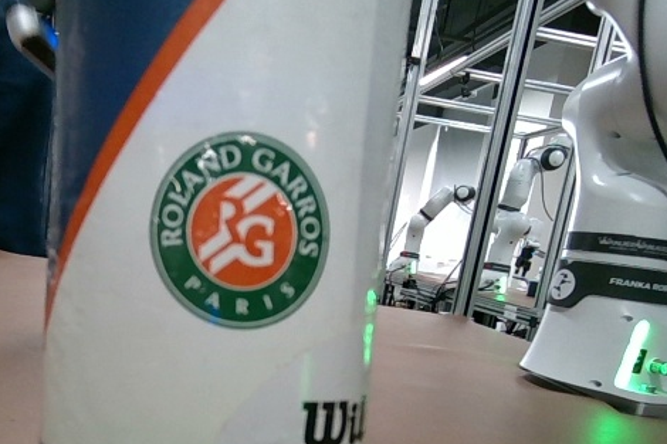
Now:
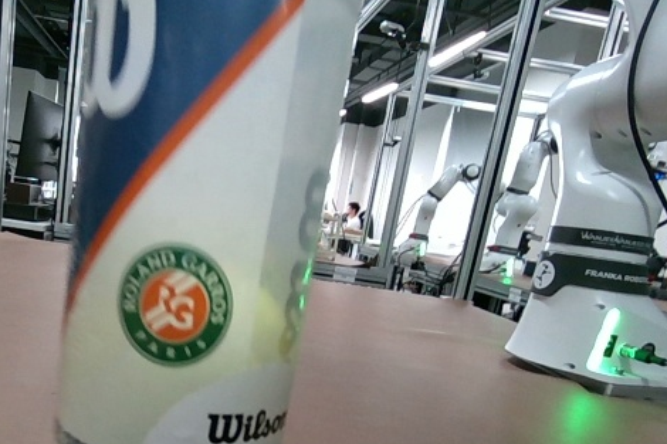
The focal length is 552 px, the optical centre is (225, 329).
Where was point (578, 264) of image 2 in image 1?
[600, 272]
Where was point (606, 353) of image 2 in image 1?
[635, 370]
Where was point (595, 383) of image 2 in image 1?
[625, 402]
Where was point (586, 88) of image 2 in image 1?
[602, 88]
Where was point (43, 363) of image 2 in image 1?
[5, 383]
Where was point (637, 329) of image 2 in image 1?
out of view
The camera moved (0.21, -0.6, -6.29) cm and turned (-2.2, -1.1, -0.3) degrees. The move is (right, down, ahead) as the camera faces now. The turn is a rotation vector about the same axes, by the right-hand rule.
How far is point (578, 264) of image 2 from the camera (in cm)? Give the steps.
Match in image 1: (600, 272)
Lens distortion: small
Corrected for the turn = (600, 272) rotated by (2.2, 1.1, 0.3) degrees = (618, 252)
Disparity in x = 618 - 578 = 40 px
Pixels from centre = 618 - 225 = 393 px
Depth = (focal length × move right - pixels from centre × move ahead) / disparity = (552 × 0.21 - 393 × (-6.29)) / 40 = (115.92 - (-2471.97)) / 40 = 2587.89 / 40 = 64.7 cm
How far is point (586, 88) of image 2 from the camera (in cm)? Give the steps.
Match in image 1: (602, 88)
Lens distortion: small
Corrected for the turn = (602, 88) rotated by (2.2, 1.1, 0.3) degrees = (626, 61)
Disparity in x = 626 - 586 = 40 px
Pixels from centre = 626 - 225 = 401 px
Depth = (focal length × move right - pixels from centre × move ahead) / disparity = (552 × 0.21 - 401 × (-6.29)) / 40 = (115.92 - (-2522.29)) / 40 = 2638.21 / 40 = 66.0 cm
